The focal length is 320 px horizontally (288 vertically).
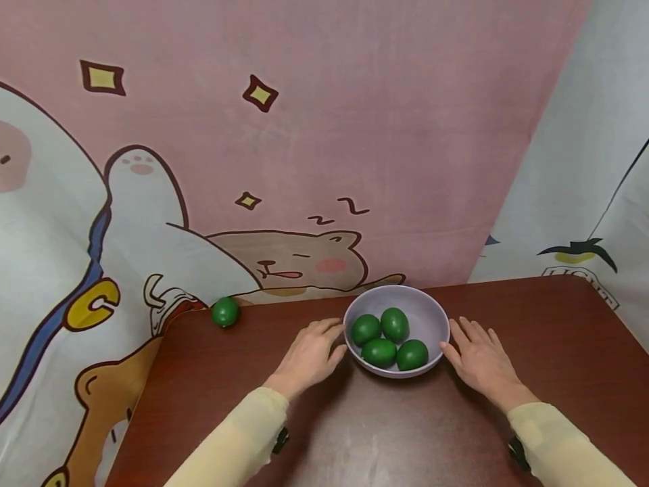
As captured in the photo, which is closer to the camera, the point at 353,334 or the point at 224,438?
the point at 224,438

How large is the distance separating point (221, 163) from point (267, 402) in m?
0.365

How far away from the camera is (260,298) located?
77.8 cm

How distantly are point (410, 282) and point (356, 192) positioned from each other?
0.331 metres

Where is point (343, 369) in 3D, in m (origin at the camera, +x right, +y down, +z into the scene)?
(0.040, 0.287, 0.649)

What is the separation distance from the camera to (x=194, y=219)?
0.556m

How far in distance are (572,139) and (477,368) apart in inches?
15.73

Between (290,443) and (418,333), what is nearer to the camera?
(290,443)

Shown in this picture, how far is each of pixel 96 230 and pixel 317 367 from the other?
0.447 meters

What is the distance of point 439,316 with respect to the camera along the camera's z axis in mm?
608

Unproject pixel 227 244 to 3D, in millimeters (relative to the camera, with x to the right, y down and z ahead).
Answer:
(-181, 2, 612)

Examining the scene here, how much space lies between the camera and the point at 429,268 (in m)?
0.681

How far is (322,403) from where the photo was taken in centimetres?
61.0

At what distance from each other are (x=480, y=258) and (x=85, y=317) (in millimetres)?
744

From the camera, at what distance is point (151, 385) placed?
2.215 ft

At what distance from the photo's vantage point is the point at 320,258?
644 millimetres

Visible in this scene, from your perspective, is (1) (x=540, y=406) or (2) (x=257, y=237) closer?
(1) (x=540, y=406)

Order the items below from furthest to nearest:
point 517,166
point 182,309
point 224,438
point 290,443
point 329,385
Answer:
point 182,309 > point 329,385 > point 290,443 > point 517,166 > point 224,438

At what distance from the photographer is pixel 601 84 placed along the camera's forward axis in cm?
36.0

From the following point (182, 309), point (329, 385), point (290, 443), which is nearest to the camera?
point (290, 443)

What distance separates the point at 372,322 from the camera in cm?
65.0

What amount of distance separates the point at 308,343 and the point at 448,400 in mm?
294

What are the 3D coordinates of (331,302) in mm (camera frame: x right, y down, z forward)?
(19, 168, 820)
